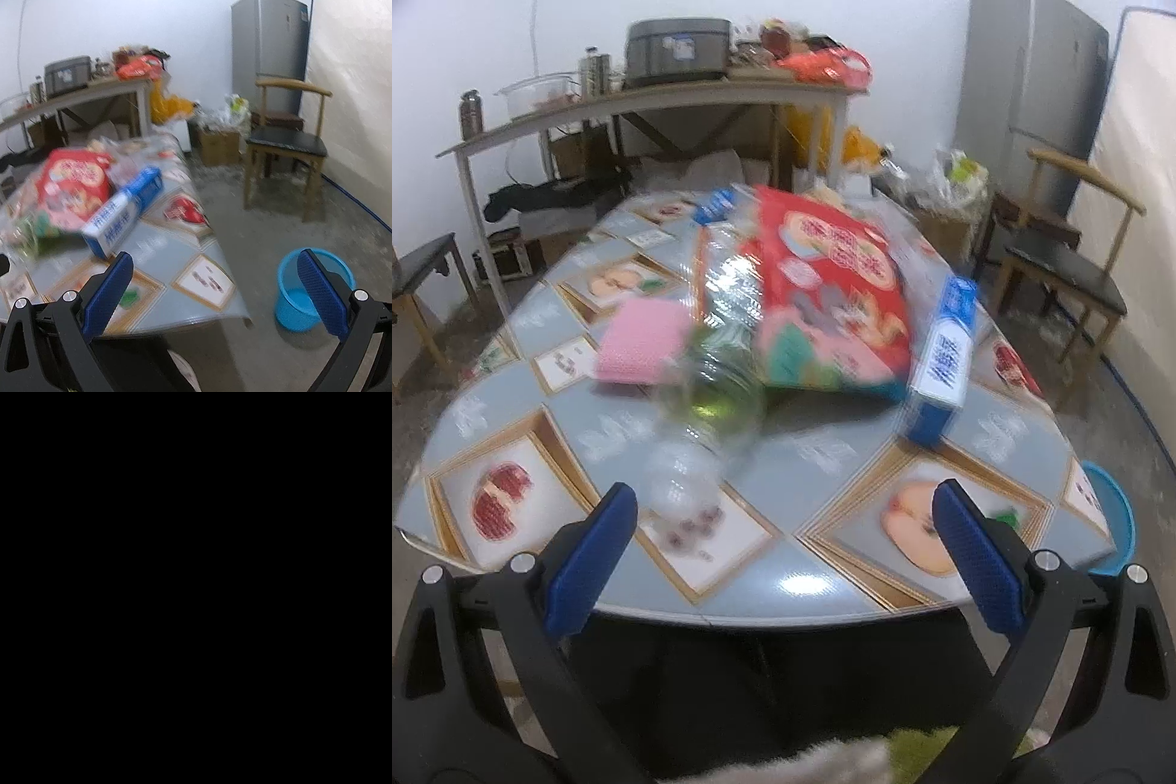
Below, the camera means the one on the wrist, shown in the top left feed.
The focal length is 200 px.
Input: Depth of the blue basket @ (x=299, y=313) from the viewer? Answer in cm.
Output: 43.0
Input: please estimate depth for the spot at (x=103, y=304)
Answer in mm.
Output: 74
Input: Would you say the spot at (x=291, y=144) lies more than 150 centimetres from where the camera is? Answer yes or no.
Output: no
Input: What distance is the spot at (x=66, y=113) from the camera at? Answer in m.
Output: 1.519
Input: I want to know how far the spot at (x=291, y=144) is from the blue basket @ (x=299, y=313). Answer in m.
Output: 0.724
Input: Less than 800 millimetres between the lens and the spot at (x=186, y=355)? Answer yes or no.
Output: yes
